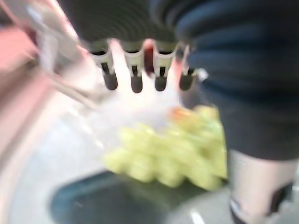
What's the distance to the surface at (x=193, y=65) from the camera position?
About 6.3 cm.
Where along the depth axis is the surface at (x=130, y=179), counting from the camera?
The camera is 18.1 cm from the surface at (x=130, y=179).
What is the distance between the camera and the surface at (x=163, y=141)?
Close to 17.4 cm.
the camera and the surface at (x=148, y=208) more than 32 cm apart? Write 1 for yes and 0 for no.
0
